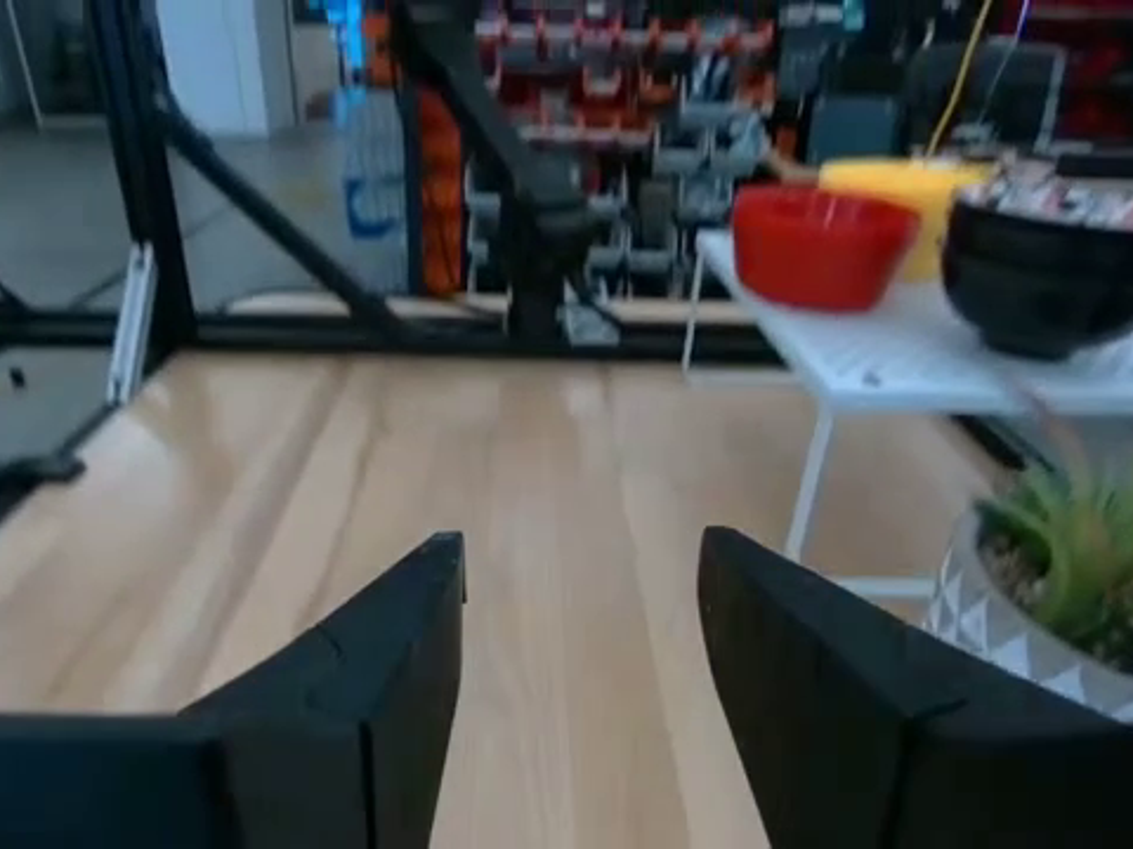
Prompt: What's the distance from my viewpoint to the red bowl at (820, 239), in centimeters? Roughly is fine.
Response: Around 48 centimeters.

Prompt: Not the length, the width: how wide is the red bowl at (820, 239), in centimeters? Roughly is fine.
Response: 10 centimeters

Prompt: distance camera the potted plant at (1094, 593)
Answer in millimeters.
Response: 251 millimeters, roughly.

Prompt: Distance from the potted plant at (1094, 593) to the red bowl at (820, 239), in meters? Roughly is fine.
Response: About 0.28 meters, straight-line.

